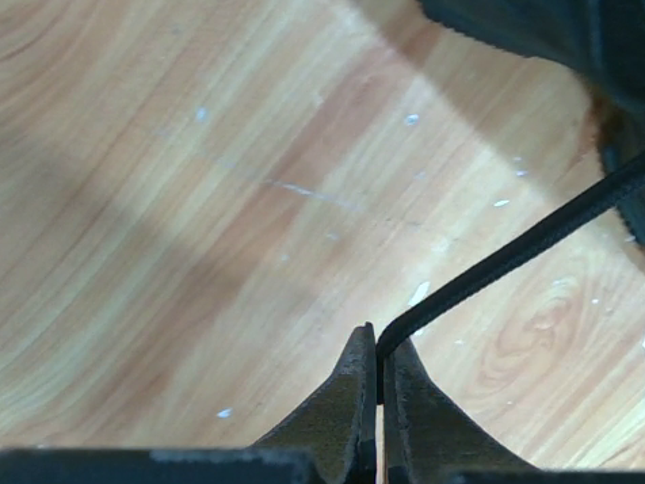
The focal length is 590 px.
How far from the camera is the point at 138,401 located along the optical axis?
17.4 centimetres

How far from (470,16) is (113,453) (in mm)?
133

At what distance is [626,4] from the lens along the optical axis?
0.315ft

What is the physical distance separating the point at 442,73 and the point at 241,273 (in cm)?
7.9

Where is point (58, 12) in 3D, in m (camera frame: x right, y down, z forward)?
(-0.059, -0.051, 0.141)

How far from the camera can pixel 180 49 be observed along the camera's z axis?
5.83 inches

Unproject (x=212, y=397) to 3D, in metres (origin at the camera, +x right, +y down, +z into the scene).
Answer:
(-0.033, 0.047, 0.179)

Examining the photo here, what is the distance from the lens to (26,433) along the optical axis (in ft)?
0.559

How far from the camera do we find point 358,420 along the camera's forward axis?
0.285 ft

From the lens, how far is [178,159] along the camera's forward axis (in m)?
0.156

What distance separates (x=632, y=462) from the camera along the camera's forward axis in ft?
0.753

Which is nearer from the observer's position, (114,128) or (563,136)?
(114,128)

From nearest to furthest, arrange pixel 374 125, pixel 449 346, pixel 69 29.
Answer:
pixel 69 29 < pixel 374 125 < pixel 449 346

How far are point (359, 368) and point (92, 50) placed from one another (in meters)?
0.097

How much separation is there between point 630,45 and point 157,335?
13.7 cm

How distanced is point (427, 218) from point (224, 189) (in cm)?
6.0

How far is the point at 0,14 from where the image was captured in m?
0.139

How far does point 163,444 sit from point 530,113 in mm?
149

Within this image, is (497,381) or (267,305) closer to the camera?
(267,305)

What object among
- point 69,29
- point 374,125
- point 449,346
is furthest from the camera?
point 449,346

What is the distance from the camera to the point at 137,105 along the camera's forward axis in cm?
15.0

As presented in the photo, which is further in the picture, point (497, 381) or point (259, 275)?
point (497, 381)

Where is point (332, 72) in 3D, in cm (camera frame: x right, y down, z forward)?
(0.3, -4.4, 15.7)
